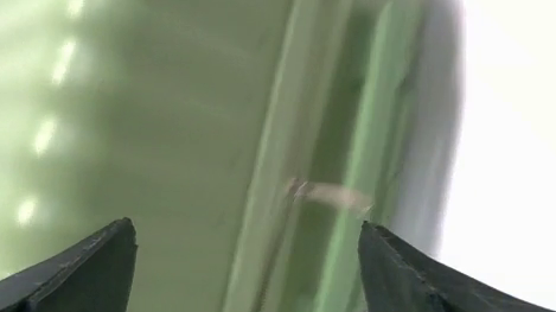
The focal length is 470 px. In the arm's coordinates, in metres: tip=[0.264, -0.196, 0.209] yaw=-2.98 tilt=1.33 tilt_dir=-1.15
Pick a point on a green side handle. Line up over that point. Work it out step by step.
Green side handle: pixel (360, 165)
Spot straight below the gripper: (501, 285)
Gap right in the picture ≈ -0.037 m
Gap up in the picture ≈ 0.066 m
Picture right, in the arm's axes = (cos(yaw), sin(yaw)) = (cos(-2.98), sin(-2.98)) = (-0.987, -0.161)
Picture up, in the arm's axes = (-sin(yaw), cos(yaw)) = (0.161, -0.987)
Move = gap right × picture right + gap up × picture up = -0.037 × (-0.987, -0.161) + 0.066 × (0.161, -0.987) = (0.047, -0.059) m
New position = tip + move = (0.264, -0.196) + (0.047, -0.059) = (0.311, -0.255) m
Length of the move = √(0.047² + (-0.059)²) = 0.075 m
Lined up already (within 0.02 m)? 0.075 ≥ 0.02, so no
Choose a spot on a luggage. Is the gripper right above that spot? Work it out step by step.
Luggage: pixel (147, 107)
Spot straight below the gripper: (501, 285)
Gap right in the picture ≈ -0.050 m
Gap up in the picture ≈ 0.061 m
Picture right, in the arm's axes = (cos(yaw), sin(yaw)) = (cos(-2.98), sin(-2.98)) = (-0.987, -0.161)
Picture up, in the arm's axes = (-sin(yaw), cos(yaw)) = (0.161, -0.987)
Move = gap right × picture right + gap up × picture up = -0.050 × (-0.987, -0.161) + 0.061 × (0.161, -0.987) = (0.059, -0.052) m
New position = tip + move = (0.264, -0.196) + (0.059, -0.052) = (0.323, -0.248) m
Length of the move = √(0.059² + (-0.052)²) = 0.079 m
Lined up (within 0.02 m)? 0.079 ≥ 0.02, so no
